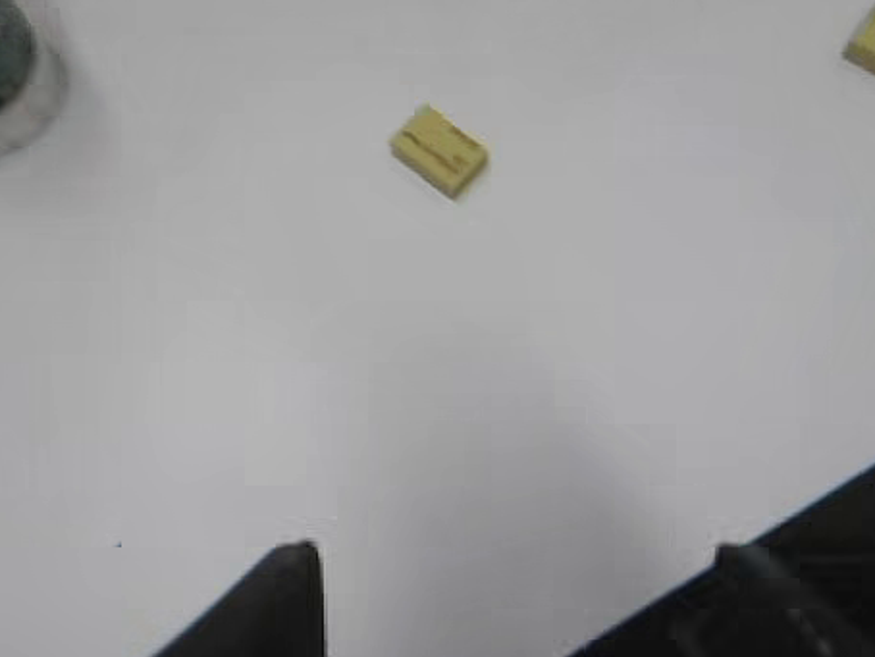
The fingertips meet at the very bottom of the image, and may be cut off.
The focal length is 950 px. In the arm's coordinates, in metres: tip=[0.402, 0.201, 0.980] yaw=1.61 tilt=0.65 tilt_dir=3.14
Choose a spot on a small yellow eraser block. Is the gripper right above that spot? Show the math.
Small yellow eraser block: pixel (428, 143)
Spot straight below the gripper: (482, 633)
Offset right in the picture ≈ -0.022 m
Offset up in the picture ≈ 0.173 m
Picture right, in the arm's axes = (cos(yaw), sin(yaw)) = (cos(1.61), sin(1.61)) = (-0.039, 0.999)
Picture up, in the arm's axes = (-sin(yaw), cos(yaw)) = (-0.999, -0.039)
Move = offset right × picture right + offset up × picture up = -0.022 × (-0.039, 0.999) + 0.173 × (-0.999, -0.039) = (-0.172, -0.029) m
New position = tip + move = (0.402, 0.201) + (-0.172, -0.029) = (0.230, 0.172) m
Distance to move = √((-0.172)² + (-0.029)²) = 0.174 m
Lined up (within 0.02 m)? 0.174 ≥ 0.02, so no
